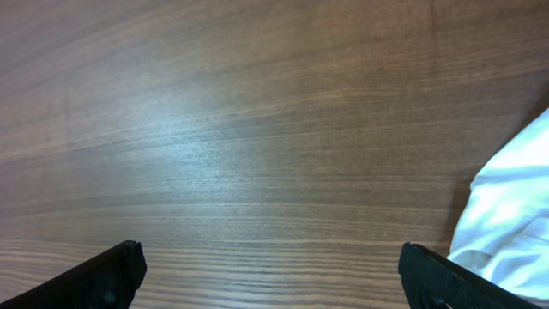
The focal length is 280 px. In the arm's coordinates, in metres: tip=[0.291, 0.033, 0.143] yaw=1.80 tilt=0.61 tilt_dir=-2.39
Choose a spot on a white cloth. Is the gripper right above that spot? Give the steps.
White cloth: at (500, 241)
Where the gripper would land: (331, 208)
Offset right in the picture ≈ 0.115 m
Offset up in the picture ≈ -0.016 m
Picture right, in the arm's axes = (cos(yaw), sin(yaw)) = (cos(1.80), sin(1.80)) = (-0.227, 0.974)
Picture up, in the arm's axes = (-sin(yaw), cos(yaw)) = (-0.974, -0.227)
Move = offset right × picture right + offset up × picture up = 0.115 × (-0.227, 0.974) + (-0.016) × (-0.974, -0.227) = (-0.011, 0.116) m
Target = tip + move = (0.291, 0.033) + (-0.011, 0.116) = (0.280, 0.149) m
Length of the move = √((-0.011)² + 0.116²) = 0.117 m
Lined up (within 0.02 m)? 0.117 ≥ 0.02, so no
